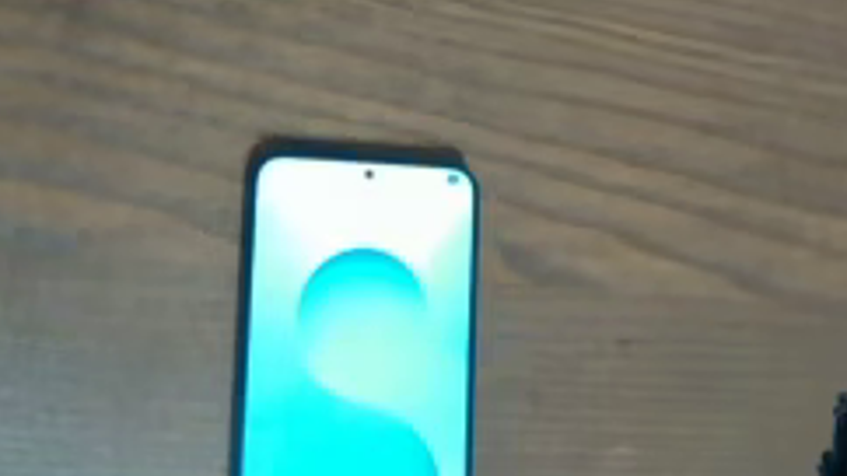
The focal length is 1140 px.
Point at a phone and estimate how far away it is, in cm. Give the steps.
Position in the image: (358, 260)
Endpoints: (235, 418), (469, 428)
Size in pixels = sqrt((469 - 235)**2 + (428 - 418)**2) = 234 px
Real size ~ 7.4 cm
Depth = focal length * real size / size in pixels = 1140 * 7.4 / 234 = 36.1 cm
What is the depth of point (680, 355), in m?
0.390
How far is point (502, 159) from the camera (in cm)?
37.7
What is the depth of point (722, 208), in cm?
40.3
